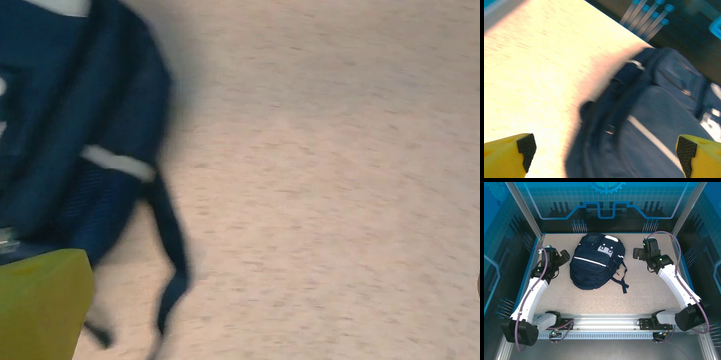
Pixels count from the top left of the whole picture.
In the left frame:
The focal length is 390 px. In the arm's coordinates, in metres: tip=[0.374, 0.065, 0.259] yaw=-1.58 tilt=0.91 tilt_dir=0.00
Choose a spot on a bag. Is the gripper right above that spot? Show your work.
Bag: pixel (48, 110)
Where the gripper would land: (286, 301)
Offset right in the picture: about -0.169 m
Offset up in the picture: about 0.121 m
Picture right, in the arm's axes = (cos(yaw), sin(yaw)) = (cos(-1.58), sin(-1.58)) = (-0.009, -1.000)
Picture up, in the arm's axes = (-sin(yaw), cos(yaw)) = (1.000, -0.009)
Move = offset right * picture right + offset up * picture up = -0.169 * (-0.009, -1.000) + 0.121 * (1.000, -0.009) = (0.123, 0.168) m
Goal = tip + move = (0.374, 0.065) + (0.123, 0.168) = (0.497, 0.233) m
Length of the move = sqrt(0.123^2 + 0.168^2) = 0.208 m
Lined up (within 0.02 m)? 0.208 >= 0.02, so no
